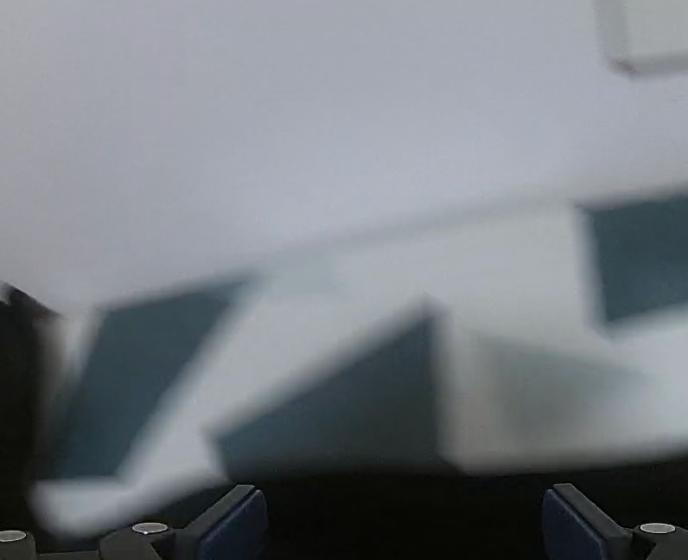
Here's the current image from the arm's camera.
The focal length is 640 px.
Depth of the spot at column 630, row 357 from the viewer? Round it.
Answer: 0.23 metres
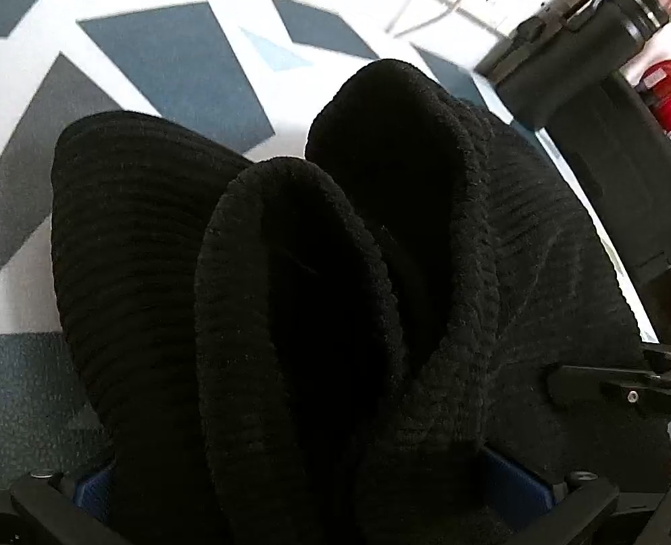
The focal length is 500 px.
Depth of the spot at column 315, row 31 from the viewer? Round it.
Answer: 0.38 metres
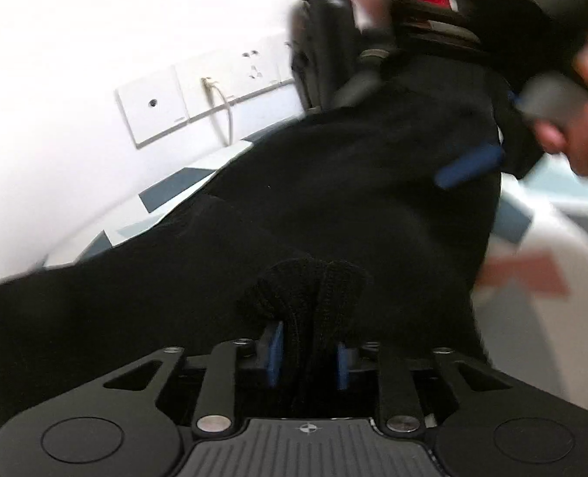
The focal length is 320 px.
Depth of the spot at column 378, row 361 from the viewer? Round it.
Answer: 0.09 metres
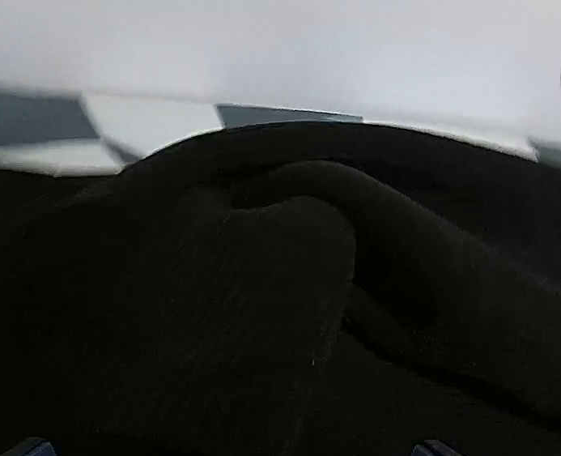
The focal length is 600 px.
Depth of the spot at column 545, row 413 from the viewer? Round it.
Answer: 0.22 metres
